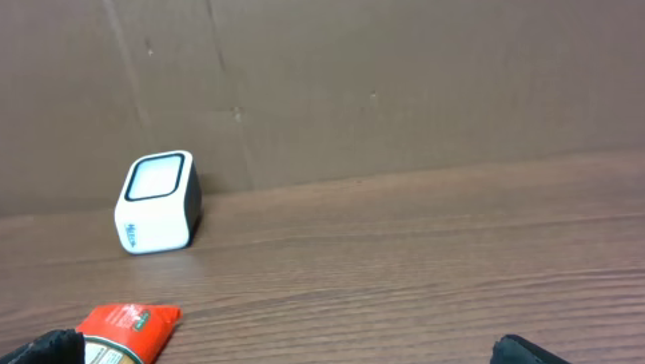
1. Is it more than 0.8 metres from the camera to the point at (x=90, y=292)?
no
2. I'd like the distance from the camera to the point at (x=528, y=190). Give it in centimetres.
52.7 centimetres
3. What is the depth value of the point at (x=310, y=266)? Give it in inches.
17.6 inches
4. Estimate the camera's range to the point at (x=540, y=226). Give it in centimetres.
45.7 centimetres
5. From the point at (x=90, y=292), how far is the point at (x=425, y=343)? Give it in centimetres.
36.1 centimetres
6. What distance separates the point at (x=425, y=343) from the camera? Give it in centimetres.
33.5 centimetres
